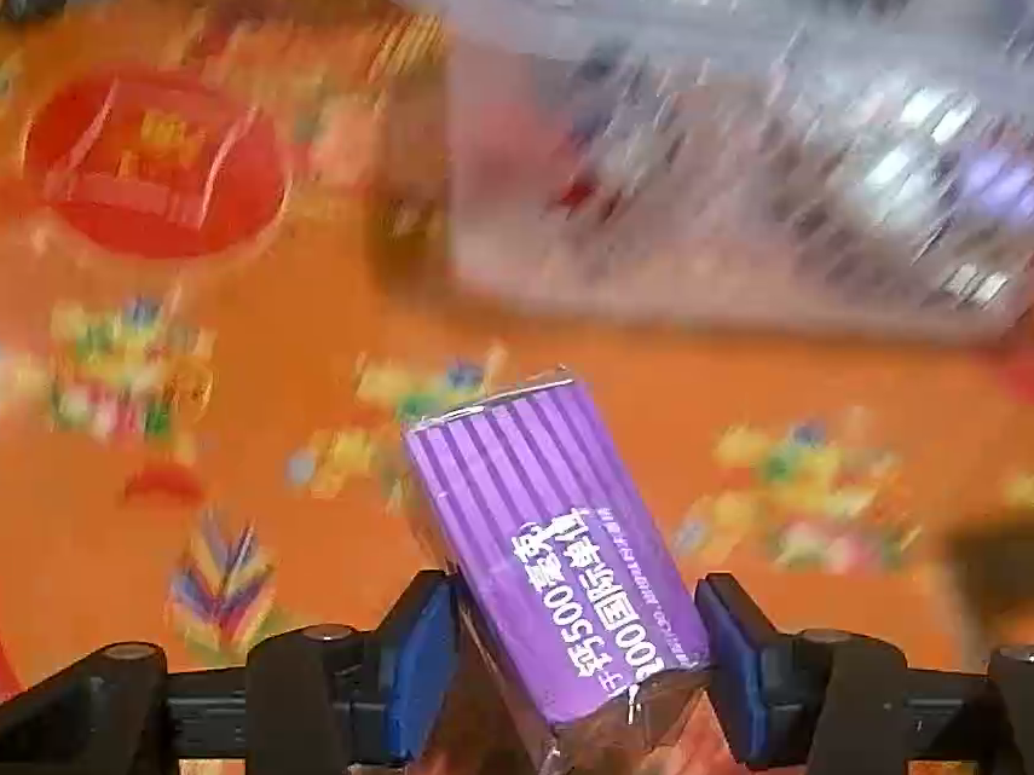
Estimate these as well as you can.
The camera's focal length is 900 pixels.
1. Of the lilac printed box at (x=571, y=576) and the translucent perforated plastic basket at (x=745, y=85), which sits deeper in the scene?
The translucent perforated plastic basket
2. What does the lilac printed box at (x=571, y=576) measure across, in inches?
1.2 in
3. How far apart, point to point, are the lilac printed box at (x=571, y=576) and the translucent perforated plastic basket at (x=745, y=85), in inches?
6.3 in
